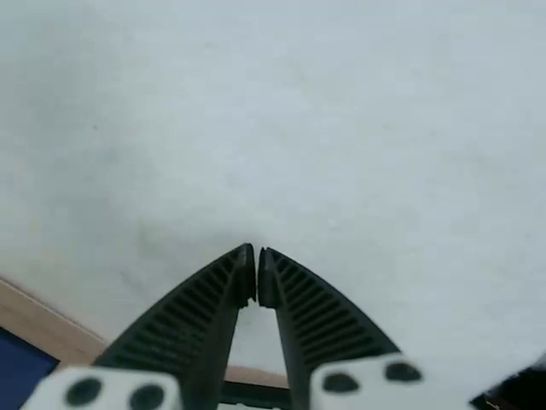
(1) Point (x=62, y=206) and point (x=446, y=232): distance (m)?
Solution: 0.128 m
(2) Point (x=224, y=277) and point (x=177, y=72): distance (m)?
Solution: 0.060 m
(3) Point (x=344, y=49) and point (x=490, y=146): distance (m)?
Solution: 0.053 m
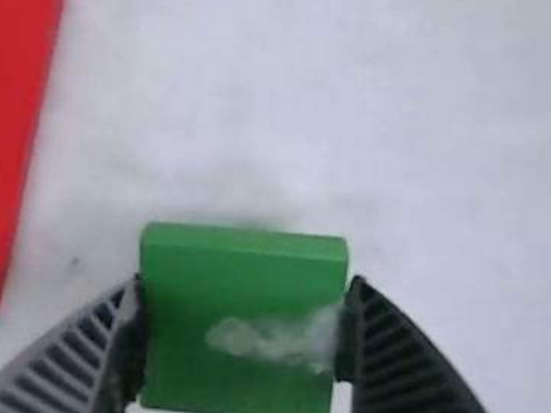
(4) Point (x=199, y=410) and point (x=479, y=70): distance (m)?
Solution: 0.077 m
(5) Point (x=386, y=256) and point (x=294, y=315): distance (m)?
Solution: 0.028 m
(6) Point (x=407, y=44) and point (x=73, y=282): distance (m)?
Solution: 0.077 m
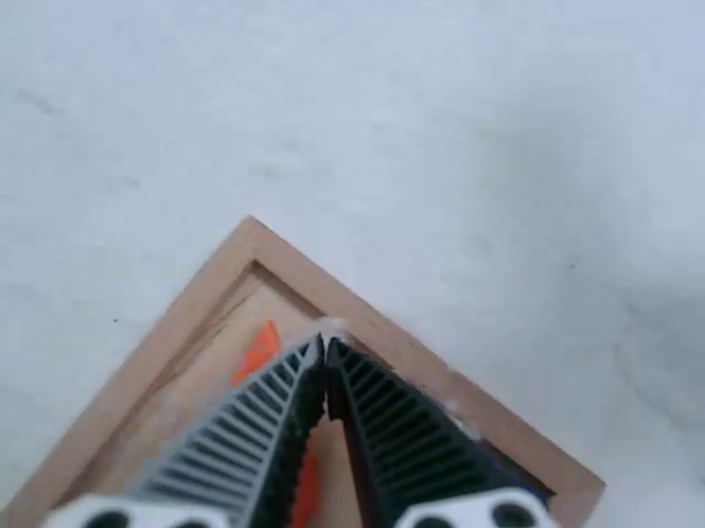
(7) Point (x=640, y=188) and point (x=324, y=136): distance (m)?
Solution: 0.096 m
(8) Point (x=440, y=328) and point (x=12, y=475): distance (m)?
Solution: 0.124 m
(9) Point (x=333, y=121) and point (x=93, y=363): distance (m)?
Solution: 0.098 m
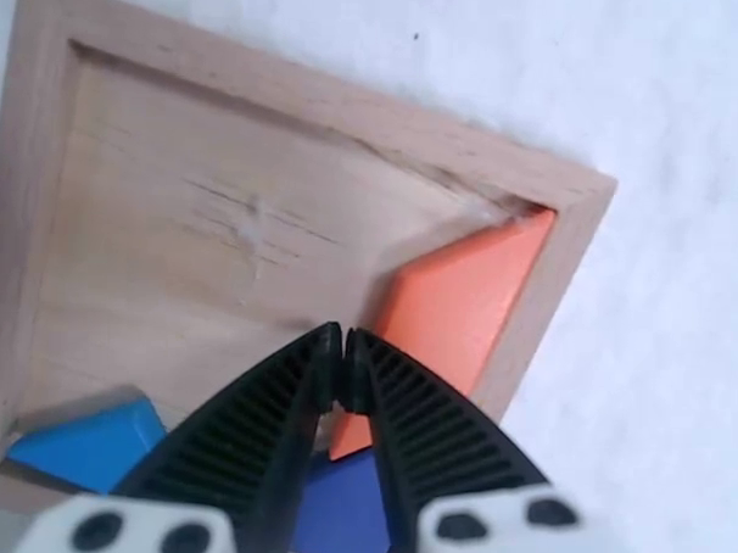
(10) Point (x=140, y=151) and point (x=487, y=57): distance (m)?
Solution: 0.069 m
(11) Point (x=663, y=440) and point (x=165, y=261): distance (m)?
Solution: 0.123 m
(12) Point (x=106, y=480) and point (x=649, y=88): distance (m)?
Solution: 0.141 m
